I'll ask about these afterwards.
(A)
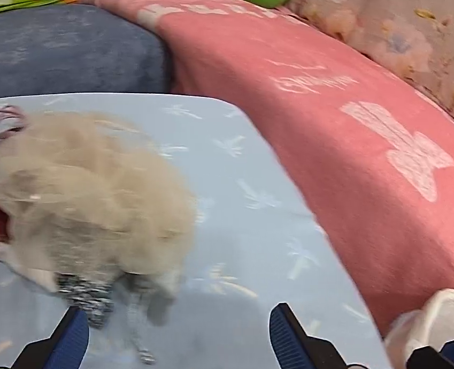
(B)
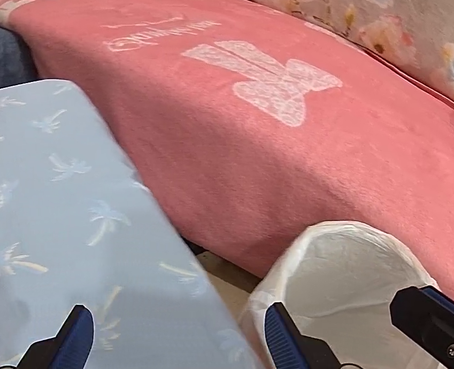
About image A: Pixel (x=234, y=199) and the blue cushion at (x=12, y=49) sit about 53.5 cm from each other.
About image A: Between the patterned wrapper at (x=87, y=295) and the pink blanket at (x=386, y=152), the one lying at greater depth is the pink blanket.
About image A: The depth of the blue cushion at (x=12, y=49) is 51.1 cm.
